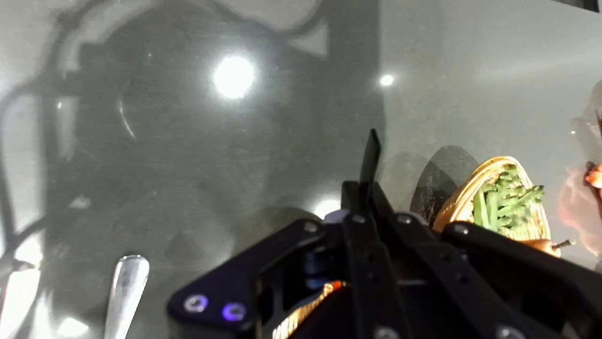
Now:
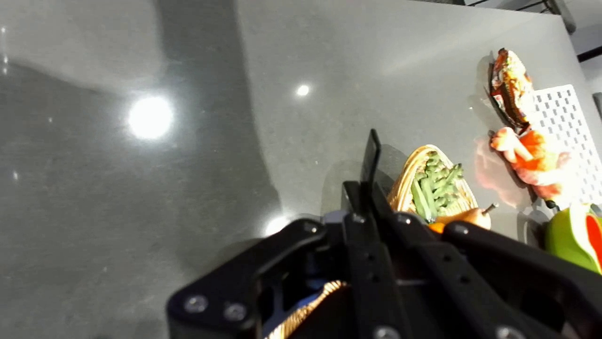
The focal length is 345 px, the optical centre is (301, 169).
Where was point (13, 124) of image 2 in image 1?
[105, 41]
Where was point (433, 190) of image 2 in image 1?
[500, 207]
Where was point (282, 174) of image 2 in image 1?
[339, 150]
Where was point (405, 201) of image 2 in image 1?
[463, 210]
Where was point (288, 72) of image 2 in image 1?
[372, 47]
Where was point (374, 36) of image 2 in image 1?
[478, 27]
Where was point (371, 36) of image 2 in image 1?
[475, 27]
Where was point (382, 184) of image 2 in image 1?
[442, 188]
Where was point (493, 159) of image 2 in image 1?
[584, 195]
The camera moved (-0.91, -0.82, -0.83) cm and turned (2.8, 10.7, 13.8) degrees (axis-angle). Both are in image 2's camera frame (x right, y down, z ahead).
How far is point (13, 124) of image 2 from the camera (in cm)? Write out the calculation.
Same point in image 1: (105, 41)
Lens distortion: small
Corrected for the turn = (105, 41) rotated by (-2.8, -10.7, -13.8) degrees = (-15, 108)
Disparity in x = -15 − 13 = -28 px
Pixels from centre = -15 − 301 = -316 px
Depth = (focal length × move right − pixels from centre × move ahead) / disparity = (345 × (-0.91) − (-316) × (-0.83)) / (-28) = (-313.95 − 262.28) / (-28) = -576.23 / (-28) = 20.6 cm
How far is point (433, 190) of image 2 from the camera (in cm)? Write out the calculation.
Same point in image 1: (500, 207)
Lens distortion: small
Corrected for the turn = (500, 207) rotated by (-2.8, -10.7, -13.8) degrees = (427, 183)
Disparity in y = 183 − 190 = -7 px, too small to triangulate
Depth ≈ 34.6 cm
